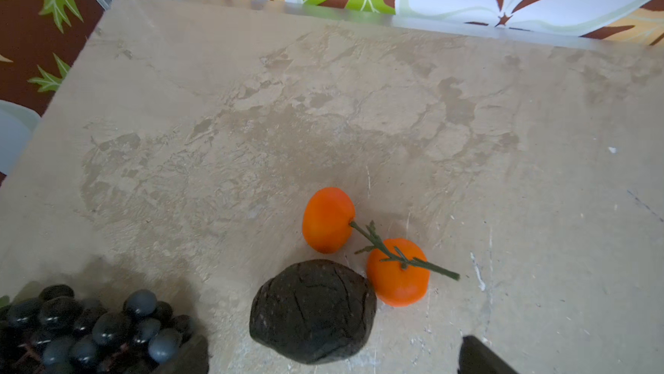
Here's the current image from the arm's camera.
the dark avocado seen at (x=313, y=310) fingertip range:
4.3 centimeters.
